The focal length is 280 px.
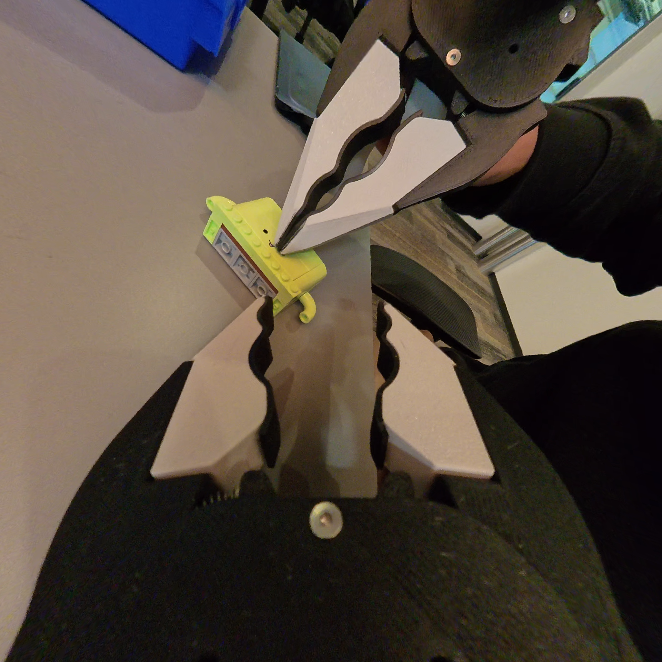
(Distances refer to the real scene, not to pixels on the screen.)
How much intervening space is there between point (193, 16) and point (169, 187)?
0.124 m

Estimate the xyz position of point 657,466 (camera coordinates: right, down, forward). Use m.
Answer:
(0.184, 0.076, 0.156)

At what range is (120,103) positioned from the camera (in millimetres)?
169

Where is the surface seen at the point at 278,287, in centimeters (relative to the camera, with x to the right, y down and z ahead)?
(-3.0, -2.4, 15.7)

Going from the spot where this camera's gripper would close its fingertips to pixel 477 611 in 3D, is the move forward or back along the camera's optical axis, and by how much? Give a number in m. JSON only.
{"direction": "back", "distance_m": 0.112}

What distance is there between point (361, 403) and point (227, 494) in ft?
0.428

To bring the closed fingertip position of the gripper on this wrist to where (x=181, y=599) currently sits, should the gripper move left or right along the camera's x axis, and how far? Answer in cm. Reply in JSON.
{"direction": "left", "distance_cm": 2.2}

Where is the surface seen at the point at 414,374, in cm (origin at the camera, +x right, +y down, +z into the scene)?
(2.7, 1.4, 8.9)

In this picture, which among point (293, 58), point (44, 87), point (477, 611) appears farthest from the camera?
point (293, 58)

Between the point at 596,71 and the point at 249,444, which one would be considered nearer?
the point at 249,444

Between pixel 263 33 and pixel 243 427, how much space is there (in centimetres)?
46.5

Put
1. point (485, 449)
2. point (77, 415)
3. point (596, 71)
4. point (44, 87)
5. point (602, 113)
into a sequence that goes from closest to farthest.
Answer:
point (485, 449)
point (77, 415)
point (44, 87)
point (602, 113)
point (596, 71)

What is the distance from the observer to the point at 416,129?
12.8 centimetres

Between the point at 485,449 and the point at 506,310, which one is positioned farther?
the point at 506,310

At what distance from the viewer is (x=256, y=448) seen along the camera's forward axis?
6.8 centimetres

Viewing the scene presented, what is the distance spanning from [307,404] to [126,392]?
87mm

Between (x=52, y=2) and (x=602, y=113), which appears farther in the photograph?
(x=602, y=113)

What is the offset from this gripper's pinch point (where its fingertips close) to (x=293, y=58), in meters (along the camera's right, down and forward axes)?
(-0.045, -0.311, 0.179)

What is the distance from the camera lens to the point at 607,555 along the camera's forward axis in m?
0.148

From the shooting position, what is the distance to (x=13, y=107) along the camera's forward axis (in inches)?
5.18

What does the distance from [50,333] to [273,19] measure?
2.939m

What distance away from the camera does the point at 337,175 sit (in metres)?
0.142

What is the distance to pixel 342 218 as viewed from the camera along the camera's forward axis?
14.1 centimetres

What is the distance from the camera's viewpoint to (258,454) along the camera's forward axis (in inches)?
2.70

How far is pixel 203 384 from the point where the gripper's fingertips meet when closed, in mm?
85

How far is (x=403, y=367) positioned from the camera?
9.1cm
